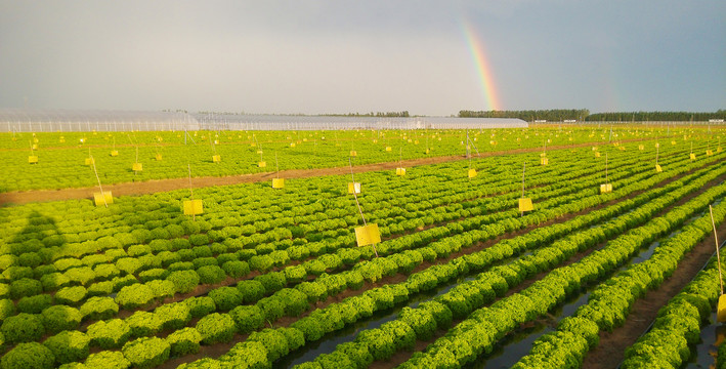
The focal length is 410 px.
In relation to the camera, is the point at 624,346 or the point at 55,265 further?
the point at 55,265

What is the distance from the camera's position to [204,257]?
1384cm

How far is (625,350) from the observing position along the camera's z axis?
894 cm

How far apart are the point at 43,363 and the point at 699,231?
67.5 feet

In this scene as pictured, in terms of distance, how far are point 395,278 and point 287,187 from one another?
15307 mm

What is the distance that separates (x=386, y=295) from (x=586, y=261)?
6.57 m

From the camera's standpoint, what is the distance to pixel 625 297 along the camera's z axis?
10.4m

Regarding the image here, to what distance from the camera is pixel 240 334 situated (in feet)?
32.2

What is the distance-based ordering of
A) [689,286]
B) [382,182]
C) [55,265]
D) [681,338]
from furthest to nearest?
[382,182] > [55,265] > [689,286] > [681,338]

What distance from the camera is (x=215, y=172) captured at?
108 feet

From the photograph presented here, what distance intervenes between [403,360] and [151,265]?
907 cm

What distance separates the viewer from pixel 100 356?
318 inches

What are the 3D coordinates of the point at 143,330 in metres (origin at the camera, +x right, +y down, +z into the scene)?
(-4.95, 3.30, 9.38)

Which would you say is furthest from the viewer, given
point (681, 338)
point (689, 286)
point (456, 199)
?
point (456, 199)

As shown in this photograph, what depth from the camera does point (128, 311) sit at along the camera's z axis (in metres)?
11.0

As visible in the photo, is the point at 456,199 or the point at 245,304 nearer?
the point at 245,304

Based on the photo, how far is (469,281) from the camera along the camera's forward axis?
11.8 meters

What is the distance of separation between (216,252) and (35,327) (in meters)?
6.25

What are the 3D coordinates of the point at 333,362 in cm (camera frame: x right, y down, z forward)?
(-56, 338, 789)

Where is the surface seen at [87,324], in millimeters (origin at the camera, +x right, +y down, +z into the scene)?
(-6817, 3459, 10266)

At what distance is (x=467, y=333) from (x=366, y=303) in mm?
2777

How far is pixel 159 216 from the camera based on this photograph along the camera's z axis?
19.3m

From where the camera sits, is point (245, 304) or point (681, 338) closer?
point (681, 338)
